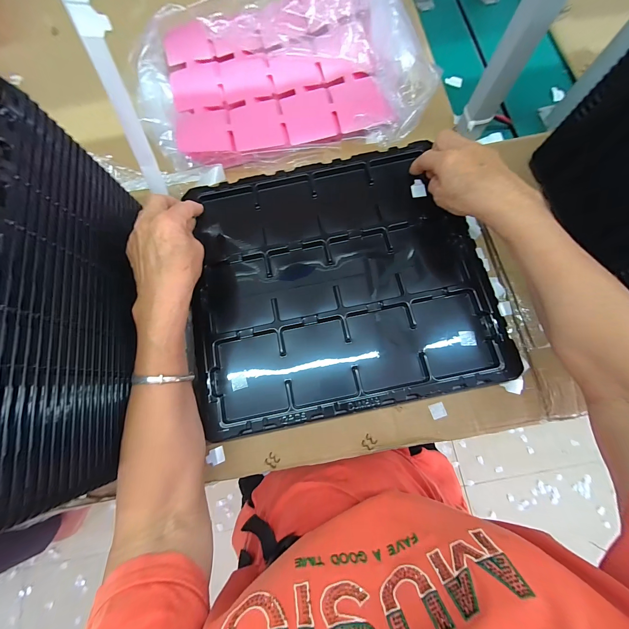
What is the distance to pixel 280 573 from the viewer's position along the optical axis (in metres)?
0.199

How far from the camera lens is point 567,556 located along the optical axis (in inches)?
7.82

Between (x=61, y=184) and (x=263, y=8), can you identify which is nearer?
(x=61, y=184)

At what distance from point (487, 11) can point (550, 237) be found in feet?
1.977

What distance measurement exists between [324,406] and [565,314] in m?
0.252

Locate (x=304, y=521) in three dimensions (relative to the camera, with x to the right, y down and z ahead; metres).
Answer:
(-0.012, 0.237, 0.312)

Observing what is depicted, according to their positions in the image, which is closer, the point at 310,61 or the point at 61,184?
the point at 61,184

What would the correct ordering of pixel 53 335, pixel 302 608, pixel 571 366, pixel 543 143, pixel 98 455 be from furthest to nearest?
pixel 543 143
pixel 571 366
pixel 98 455
pixel 53 335
pixel 302 608

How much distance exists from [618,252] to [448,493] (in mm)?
399

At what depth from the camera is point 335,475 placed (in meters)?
0.336

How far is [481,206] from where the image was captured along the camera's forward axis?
28.3 centimetres

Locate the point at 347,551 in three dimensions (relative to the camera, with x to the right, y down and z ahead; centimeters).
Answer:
(2.6, 19.1, 21.9)

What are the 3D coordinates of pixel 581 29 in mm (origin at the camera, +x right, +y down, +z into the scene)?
(487, -521, 497)

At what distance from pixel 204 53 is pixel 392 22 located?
12.39 inches

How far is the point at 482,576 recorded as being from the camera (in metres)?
0.176

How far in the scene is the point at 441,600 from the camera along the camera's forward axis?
0.175 metres

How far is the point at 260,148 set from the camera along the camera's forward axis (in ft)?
1.375

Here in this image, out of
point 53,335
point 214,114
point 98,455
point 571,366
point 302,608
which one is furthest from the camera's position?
point 214,114

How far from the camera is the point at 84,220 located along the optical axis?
0.267 m

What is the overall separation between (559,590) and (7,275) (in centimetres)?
41.5

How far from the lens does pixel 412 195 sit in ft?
1.251

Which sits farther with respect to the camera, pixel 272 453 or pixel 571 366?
pixel 272 453

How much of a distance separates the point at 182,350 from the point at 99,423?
0.298 ft
